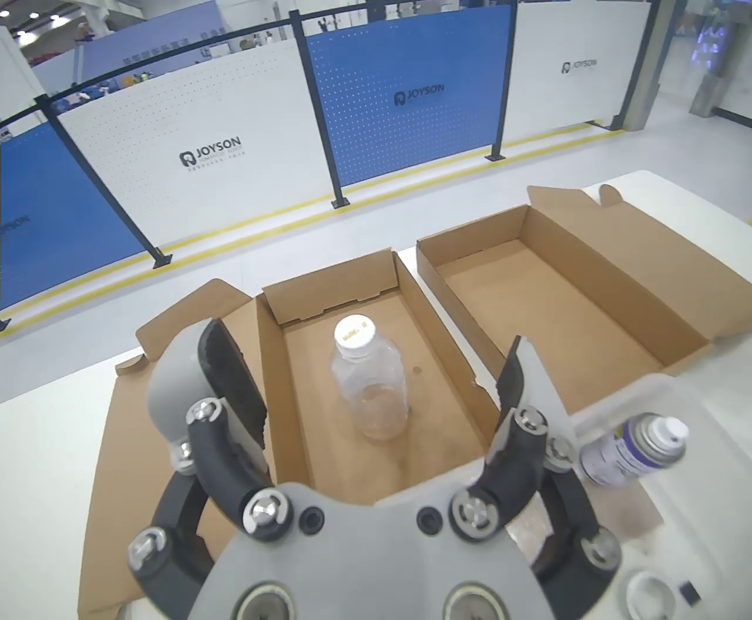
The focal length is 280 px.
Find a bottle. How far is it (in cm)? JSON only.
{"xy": [366, 362], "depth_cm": 21.5}
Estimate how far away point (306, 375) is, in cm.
39.3
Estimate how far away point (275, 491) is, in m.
0.063
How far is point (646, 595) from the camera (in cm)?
20.5
